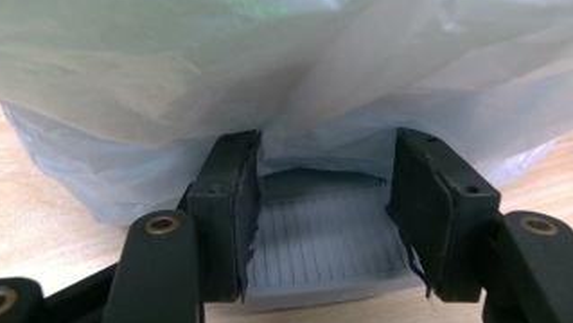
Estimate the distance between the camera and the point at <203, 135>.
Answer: I'd say 9.7 cm.
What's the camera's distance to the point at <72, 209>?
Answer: The point at <72, 209> sits about 14.5 cm away.
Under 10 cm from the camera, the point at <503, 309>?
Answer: Yes
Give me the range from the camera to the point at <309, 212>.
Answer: It's 11.1 cm away.
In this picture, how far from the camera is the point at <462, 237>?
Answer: It's about 7.5 cm away.
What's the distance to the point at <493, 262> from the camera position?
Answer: I'd say 7.1 cm.
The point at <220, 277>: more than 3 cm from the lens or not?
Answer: Yes
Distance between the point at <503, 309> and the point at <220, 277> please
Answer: About 5.2 cm, straight-line.
